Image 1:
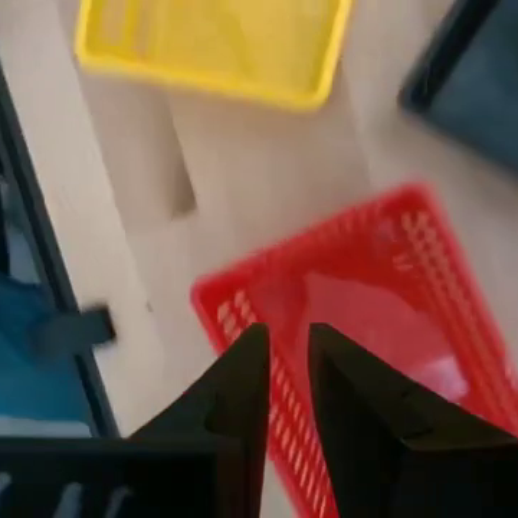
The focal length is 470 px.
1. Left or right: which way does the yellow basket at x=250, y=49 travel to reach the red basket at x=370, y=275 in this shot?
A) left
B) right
B
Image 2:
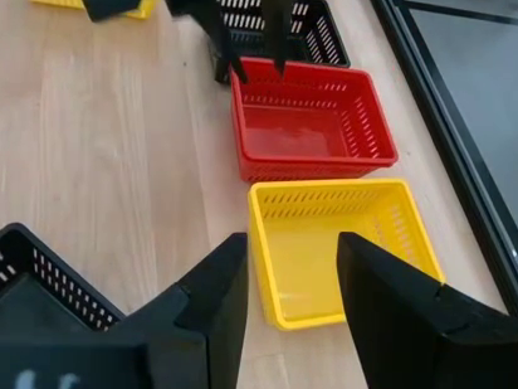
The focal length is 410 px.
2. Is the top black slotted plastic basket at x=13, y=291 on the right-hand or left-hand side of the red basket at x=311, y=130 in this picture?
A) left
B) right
A
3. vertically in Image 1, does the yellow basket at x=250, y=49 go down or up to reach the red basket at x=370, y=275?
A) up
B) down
B
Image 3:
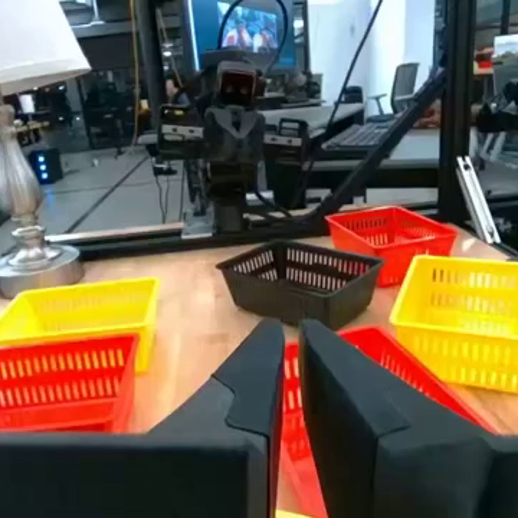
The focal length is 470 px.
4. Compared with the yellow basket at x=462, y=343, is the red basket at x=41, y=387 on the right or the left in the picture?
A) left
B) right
A
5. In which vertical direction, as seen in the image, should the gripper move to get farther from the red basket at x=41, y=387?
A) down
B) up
B
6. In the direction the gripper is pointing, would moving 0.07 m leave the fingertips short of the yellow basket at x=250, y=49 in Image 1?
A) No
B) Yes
B
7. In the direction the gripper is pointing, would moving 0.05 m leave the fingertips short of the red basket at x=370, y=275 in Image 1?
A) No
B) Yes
B
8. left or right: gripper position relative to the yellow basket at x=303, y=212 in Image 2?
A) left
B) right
A
